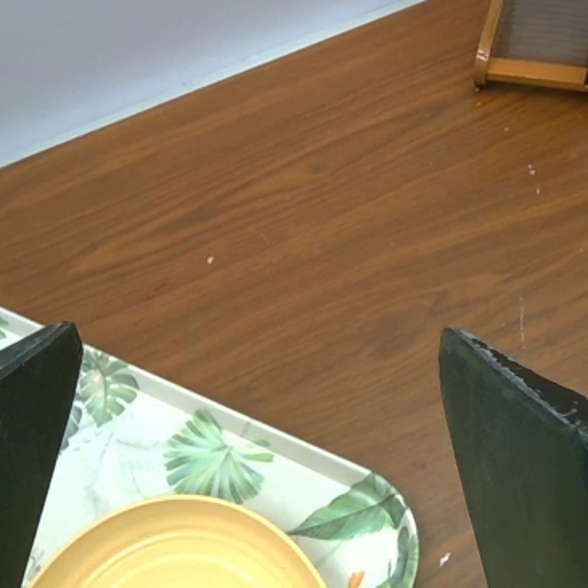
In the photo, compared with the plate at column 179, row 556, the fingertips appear higher.
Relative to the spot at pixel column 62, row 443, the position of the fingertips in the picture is higher.
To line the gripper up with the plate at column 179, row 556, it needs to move 5.8 centimetres to the left.
